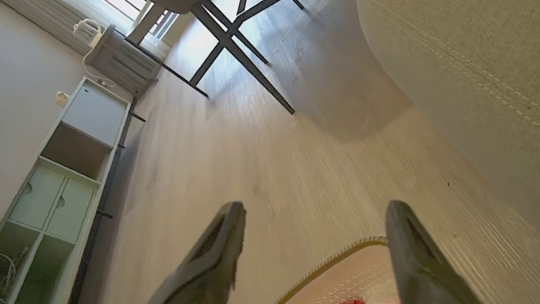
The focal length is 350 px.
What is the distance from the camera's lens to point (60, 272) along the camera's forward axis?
171.6cm

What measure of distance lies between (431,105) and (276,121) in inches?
33.63

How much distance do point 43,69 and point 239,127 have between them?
248.4 cm

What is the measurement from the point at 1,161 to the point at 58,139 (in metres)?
0.37

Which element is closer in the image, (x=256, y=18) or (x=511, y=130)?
(x=511, y=130)

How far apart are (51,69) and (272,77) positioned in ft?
8.44

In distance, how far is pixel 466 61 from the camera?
261 millimetres

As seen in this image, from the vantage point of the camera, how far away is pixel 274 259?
839 mm

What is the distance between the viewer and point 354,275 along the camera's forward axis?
0.50m

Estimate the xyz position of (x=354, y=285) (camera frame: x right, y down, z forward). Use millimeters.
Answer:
(126, 199, 512)

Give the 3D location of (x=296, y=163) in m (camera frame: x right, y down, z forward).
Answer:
(0.074, 0.032, 0.966)

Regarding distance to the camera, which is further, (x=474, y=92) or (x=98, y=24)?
(x=98, y=24)

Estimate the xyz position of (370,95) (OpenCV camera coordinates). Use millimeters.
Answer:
(250, -140, 848)

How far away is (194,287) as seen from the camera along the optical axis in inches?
3.26

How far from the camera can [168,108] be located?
248.6 centimetres

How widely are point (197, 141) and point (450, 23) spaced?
4.925 ft

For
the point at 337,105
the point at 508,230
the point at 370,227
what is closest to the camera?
the point at 508,230

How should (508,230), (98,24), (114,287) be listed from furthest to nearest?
(98,24), (114,287), (508,230)

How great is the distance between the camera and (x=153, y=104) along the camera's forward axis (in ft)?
9.63

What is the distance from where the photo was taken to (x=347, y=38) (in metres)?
1.07

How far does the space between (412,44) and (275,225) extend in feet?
2.12

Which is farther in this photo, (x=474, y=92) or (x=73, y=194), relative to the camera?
(x=73, y=194)

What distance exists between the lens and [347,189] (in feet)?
2.47
